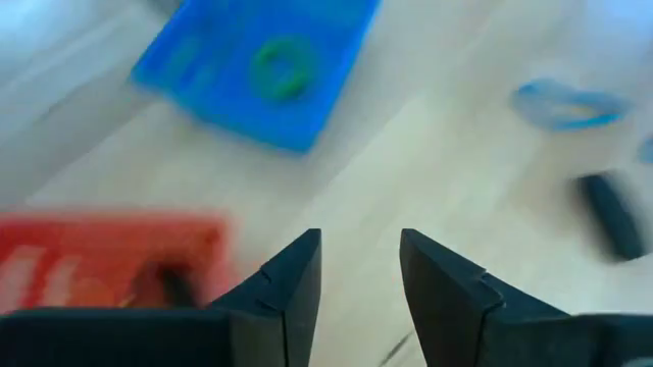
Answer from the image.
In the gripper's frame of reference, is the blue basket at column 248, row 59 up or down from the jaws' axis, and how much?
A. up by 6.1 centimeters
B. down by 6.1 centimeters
A.
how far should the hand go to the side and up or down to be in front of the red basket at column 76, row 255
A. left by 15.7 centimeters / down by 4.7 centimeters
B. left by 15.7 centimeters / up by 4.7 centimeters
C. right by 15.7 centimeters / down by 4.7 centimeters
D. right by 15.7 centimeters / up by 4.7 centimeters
A.
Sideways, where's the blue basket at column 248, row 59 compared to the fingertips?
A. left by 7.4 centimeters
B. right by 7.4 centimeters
A.
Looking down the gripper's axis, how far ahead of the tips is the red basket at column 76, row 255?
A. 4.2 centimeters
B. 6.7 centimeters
B.
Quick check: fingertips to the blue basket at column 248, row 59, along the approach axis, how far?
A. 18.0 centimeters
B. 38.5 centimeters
A.
